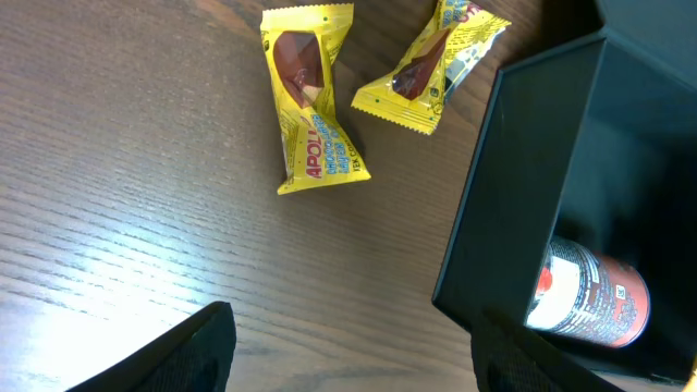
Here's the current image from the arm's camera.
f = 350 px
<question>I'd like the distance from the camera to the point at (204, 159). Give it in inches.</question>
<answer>I'd estimate 8.2 inches.</answer>
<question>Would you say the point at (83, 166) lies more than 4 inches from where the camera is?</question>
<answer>Yes</answer>
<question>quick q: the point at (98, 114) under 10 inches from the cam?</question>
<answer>Yes</answer>
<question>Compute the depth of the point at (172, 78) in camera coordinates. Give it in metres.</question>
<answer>It's roughly 0.199 metres from the lens.</answer>
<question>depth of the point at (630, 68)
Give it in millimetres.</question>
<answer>204 millimetres from the camera.</answer>
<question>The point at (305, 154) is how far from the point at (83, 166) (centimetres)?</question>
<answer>Close to 12.0 centimetres.</answer>
